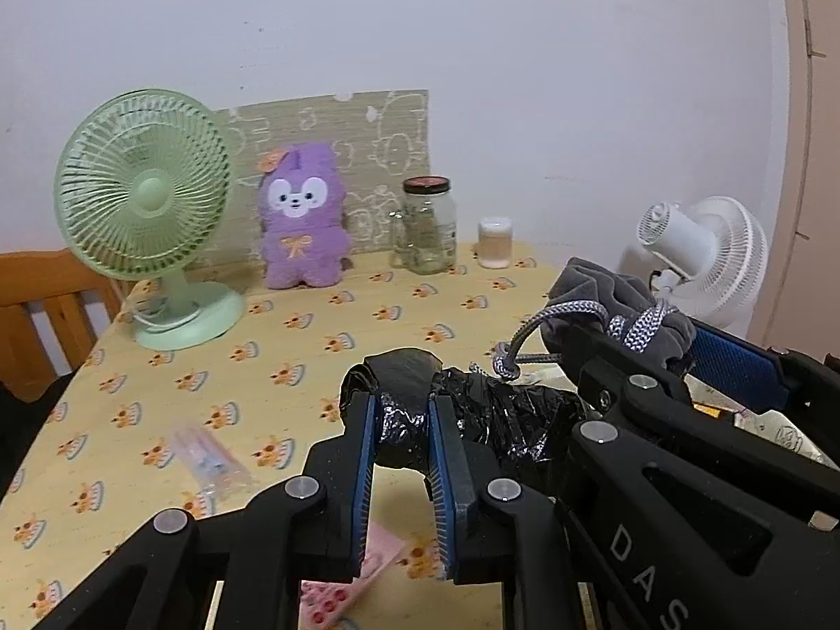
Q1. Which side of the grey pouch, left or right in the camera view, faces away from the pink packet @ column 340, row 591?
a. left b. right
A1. b. right

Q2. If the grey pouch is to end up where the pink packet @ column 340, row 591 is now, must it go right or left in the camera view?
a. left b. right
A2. a. left

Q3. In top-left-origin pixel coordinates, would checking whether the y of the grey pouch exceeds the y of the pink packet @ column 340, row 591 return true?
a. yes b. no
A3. b. no

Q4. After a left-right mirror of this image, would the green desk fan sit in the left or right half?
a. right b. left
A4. a. right

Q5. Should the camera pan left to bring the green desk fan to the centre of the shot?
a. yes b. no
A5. a. yes

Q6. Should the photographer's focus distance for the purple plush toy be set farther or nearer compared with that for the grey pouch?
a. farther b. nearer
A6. a. farther

